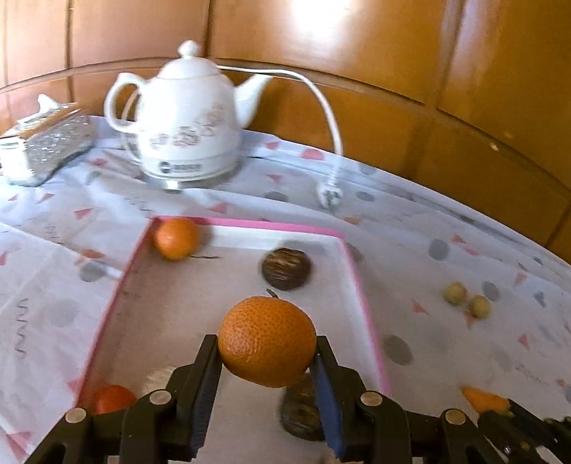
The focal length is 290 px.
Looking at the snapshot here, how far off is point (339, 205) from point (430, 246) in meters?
0.135

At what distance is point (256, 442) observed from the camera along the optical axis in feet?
0.457

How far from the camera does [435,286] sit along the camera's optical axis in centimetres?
29.5

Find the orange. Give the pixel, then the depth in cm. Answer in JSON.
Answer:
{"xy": [266, 340], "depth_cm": 10.0}

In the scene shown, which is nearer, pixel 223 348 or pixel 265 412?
pixel 223 348

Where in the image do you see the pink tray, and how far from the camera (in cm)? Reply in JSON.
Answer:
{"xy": [361, 307], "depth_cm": 21.6}

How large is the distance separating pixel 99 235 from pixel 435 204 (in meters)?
0.506

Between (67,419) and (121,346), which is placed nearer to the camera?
(67,419)

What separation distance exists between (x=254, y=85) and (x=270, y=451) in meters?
0.393

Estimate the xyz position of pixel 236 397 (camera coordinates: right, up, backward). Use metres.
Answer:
(-0.030, -0.106, -0.162)

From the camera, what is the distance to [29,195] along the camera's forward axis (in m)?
0.315

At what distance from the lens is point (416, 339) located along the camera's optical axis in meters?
0.228

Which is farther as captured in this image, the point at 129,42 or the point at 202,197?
the point at 129,42

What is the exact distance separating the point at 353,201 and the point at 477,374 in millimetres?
281

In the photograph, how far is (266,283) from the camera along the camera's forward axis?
24.8 centimetres

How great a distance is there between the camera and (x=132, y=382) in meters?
0.153

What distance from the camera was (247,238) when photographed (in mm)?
276

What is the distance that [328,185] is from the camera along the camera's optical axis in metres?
0.374

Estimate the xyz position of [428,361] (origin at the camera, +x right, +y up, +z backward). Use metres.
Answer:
(0.127, -0.108, -0.210)
